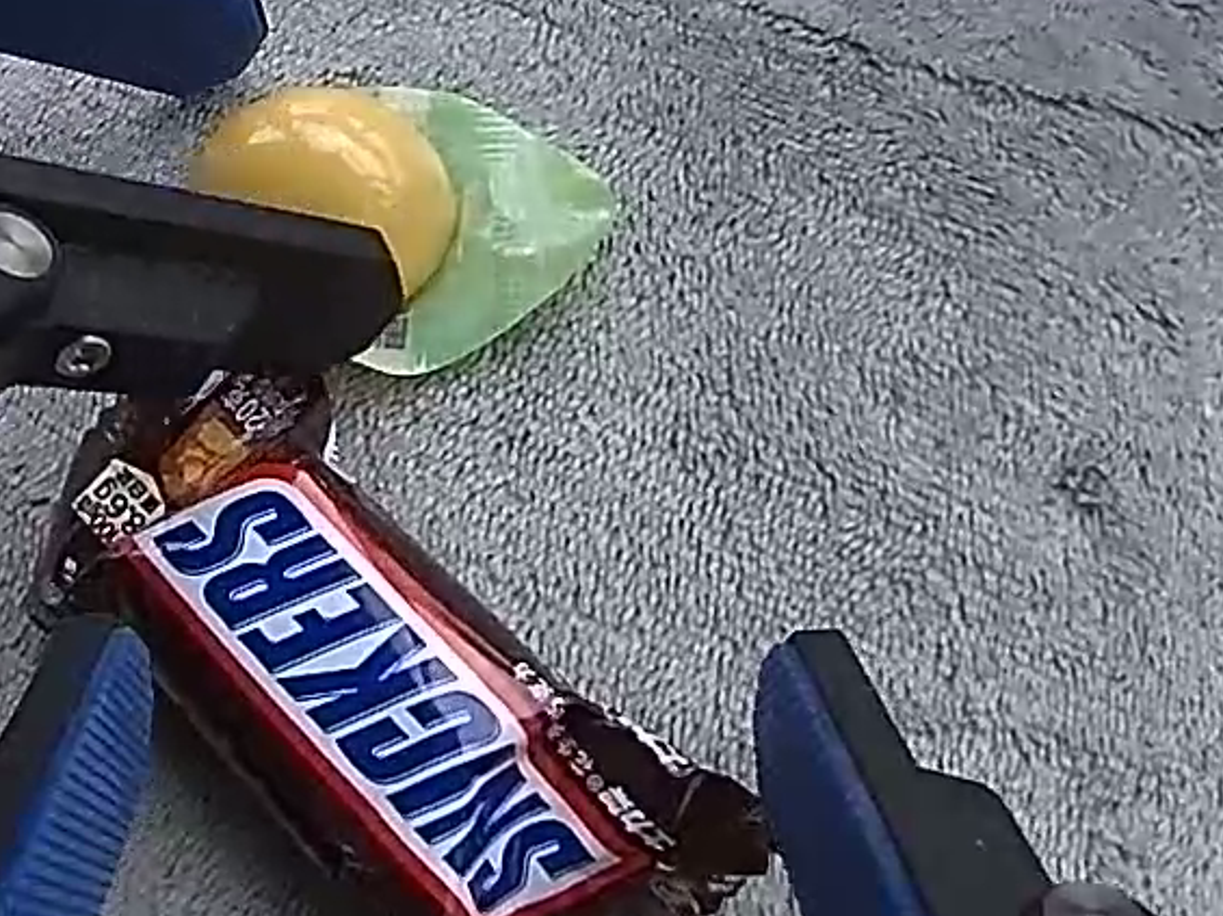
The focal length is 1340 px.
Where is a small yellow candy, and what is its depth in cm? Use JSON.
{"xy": [317, 150], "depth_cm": 14.5}
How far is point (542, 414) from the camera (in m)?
0.148
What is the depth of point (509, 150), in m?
0.157
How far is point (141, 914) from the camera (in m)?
0.130
